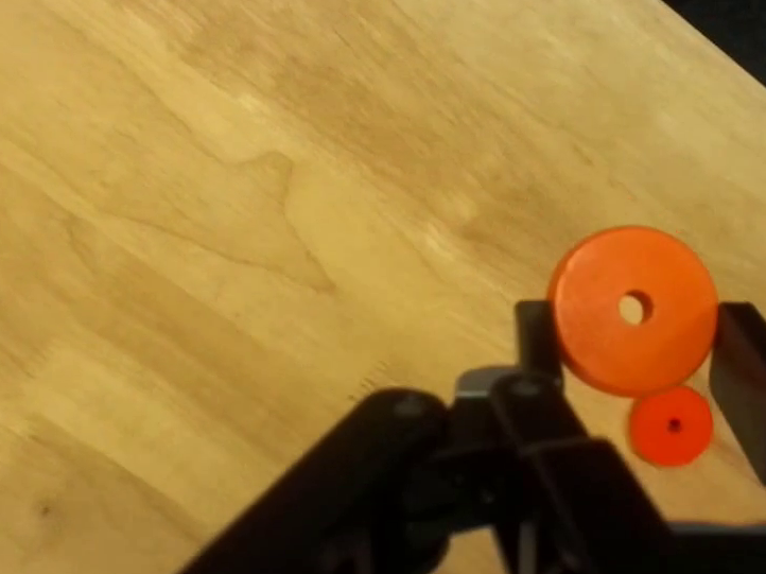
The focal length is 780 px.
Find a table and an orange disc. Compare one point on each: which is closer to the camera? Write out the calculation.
Table: at (212, 88), depth: about 32.3 cm
Orange disc: at (629, 344), depth: about 16.0 cm
Comparison: 16.0 < 32.3
Closer to the camera: orange disc
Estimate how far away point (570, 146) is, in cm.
34.2
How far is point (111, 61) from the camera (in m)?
0.317
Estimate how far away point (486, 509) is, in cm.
12.1
